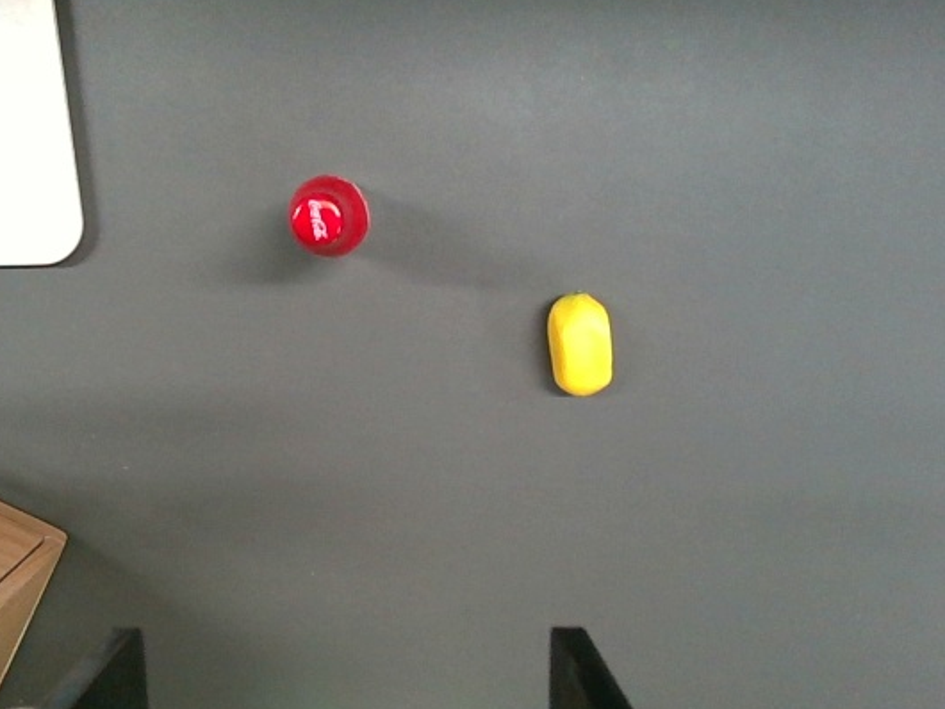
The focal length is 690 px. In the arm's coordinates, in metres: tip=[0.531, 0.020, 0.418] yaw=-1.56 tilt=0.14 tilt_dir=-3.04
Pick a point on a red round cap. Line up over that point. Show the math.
Red round cap: at (328, 216)
Where the gripper would land: (365, 336)
Gap right in the picture ≈ -0.014 m
Gap up in the picture ≈ 0.094 m
Picture right, in the arm's axes = (cos(yaw), sin(yaw)) = (cos(-1.56), sin(-1.56)) = (0.011, -1.000)
Picture up, in the arm's axes = (-sin(yaw), cos(yaw)) = (1.000, 0.011)
Move = gap right × picture right + gap up × picture up = -0.014 × (0.011, -1.000) + 0.094 × (1.000, 0.011) = (0.094, 0.015) m
Goal = tip + move = (0.531, 0.020) + (0.094, 0.015) = (0.625, 0.035) m
Length of the move = √(0.094² + 0.015²) = 0.095 m
Lined up already (within 0.02 m)? 0.095 ≥ 0.02, so no
